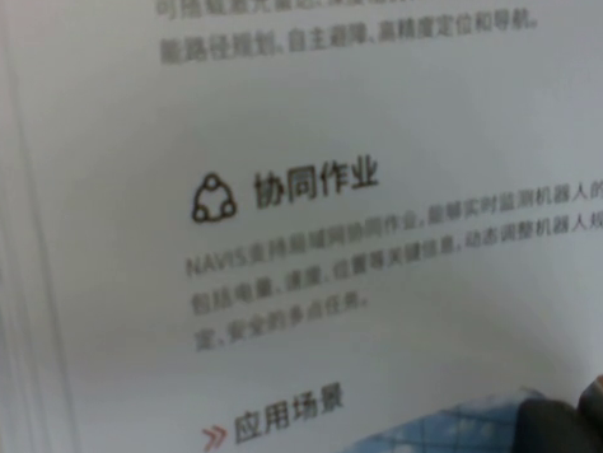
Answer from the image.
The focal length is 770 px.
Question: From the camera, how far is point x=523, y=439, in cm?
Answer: 10.7 centimetres

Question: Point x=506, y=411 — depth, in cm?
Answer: 12.9 centimetres

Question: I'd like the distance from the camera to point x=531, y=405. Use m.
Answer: 0.109 metres

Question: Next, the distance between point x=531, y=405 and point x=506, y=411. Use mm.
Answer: 20 millimetres

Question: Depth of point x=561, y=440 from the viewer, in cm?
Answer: 9.6 centimetres

